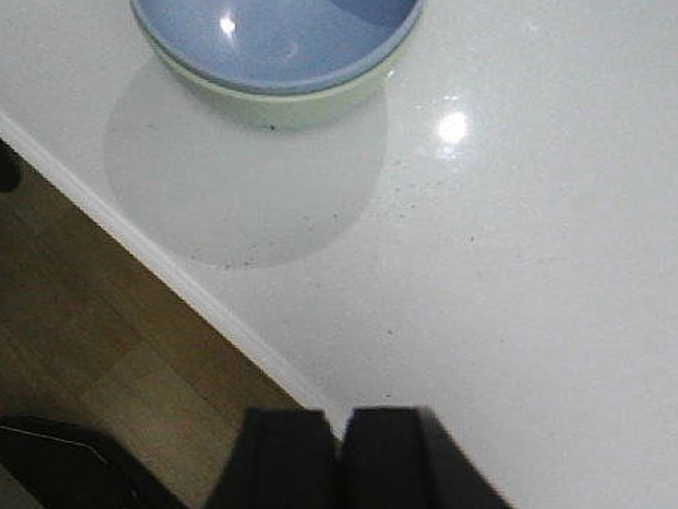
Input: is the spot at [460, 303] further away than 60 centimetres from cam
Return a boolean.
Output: False
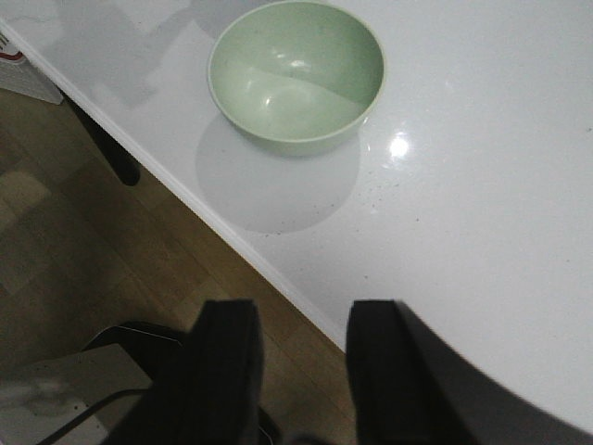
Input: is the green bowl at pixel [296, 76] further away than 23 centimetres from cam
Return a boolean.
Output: True
